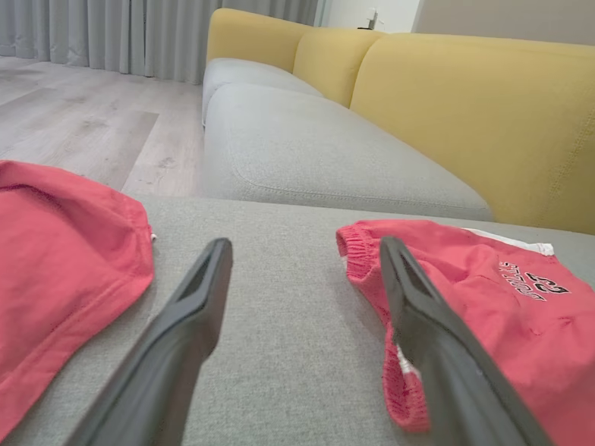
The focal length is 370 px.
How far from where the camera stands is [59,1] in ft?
9.71

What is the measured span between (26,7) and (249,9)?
1.80 m

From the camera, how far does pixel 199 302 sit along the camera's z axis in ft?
0.25

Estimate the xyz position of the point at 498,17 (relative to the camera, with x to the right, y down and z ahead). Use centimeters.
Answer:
(71.7, -73.1, 127.6)

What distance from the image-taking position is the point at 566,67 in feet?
2.32

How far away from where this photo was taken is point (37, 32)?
118.42 inches

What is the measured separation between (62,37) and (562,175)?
3.76 meters

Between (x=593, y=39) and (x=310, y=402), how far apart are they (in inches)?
48.14

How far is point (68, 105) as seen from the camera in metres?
2.06

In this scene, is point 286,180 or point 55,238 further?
point 286,180

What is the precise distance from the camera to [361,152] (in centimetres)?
79.0

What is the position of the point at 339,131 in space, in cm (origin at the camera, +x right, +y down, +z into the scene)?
(10.7, -23.1, 93.3)

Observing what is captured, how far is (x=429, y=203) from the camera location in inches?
27.72

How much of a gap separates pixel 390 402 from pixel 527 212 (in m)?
0.70

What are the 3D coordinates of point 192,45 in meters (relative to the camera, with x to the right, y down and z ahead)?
(-0.950, -1.610, 3.352)

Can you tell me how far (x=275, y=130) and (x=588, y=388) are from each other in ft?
2.39

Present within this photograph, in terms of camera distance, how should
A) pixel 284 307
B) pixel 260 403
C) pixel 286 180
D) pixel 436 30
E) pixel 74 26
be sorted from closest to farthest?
1. pixel 260 403
2. pixel 284 307
3. pixel 286 180
4. pixel 436 30
5. pixel 74 26

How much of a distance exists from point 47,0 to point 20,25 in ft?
1.00

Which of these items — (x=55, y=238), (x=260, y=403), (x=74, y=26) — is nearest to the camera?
(x=260, y=403)

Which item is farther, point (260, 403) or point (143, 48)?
point (143, 48)

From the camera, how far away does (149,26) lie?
3.21m

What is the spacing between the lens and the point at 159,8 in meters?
3.16

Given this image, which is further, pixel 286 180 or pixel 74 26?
pixel 74 26
